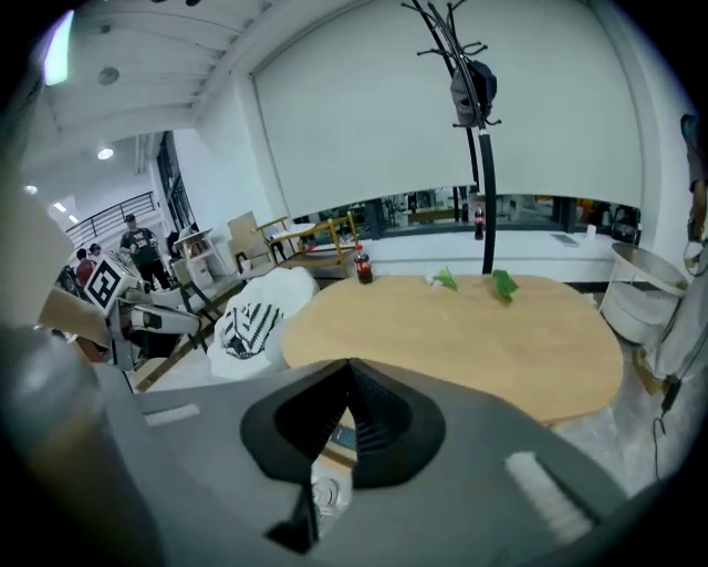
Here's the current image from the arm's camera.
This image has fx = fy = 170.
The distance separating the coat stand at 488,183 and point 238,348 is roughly 1.45 meters.
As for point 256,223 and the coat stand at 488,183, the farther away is point 256,223.
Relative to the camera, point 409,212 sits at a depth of 2.12 meters.
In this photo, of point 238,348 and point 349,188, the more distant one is point 349,188.
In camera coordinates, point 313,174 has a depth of 1.36 meters.
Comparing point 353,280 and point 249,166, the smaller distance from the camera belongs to point 353,280.
